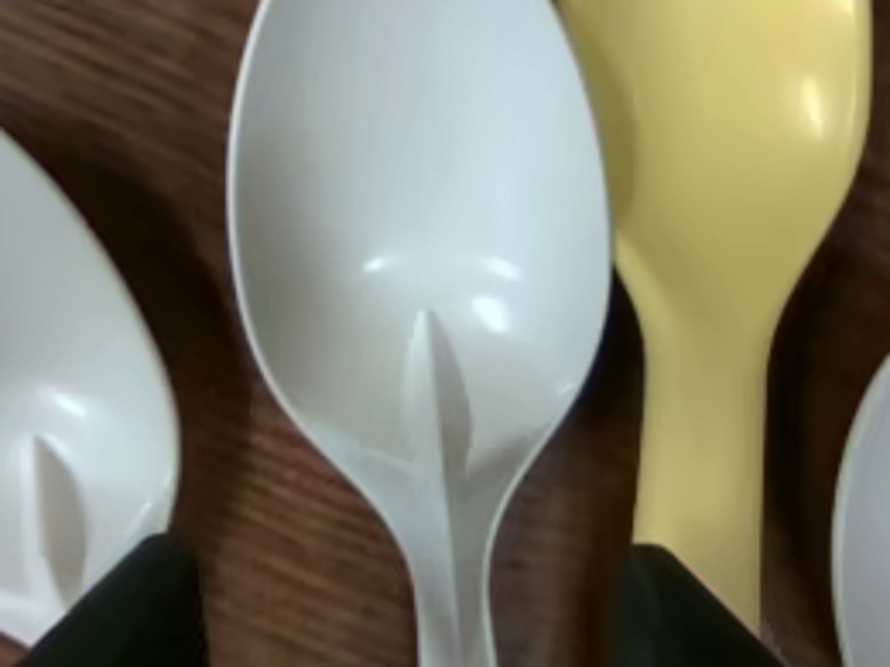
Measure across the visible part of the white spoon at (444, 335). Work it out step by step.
Actual span ~ 3.4 cm
Endpoints: (248, 335), (600, 335)
Apparent span = 600 - 248 = 352 px
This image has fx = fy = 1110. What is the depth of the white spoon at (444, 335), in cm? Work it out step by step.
Depth = focal length * actual span / apparent span = 1110 * 3.4 / 352 = 10.7 cm
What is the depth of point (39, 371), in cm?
10.9
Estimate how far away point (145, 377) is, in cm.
10.9
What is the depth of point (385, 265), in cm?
10.7
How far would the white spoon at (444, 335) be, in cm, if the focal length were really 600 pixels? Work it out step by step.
Depth = focal length * actual span / apparent span = 600 * 3.4 / 352 = 5.8 cm
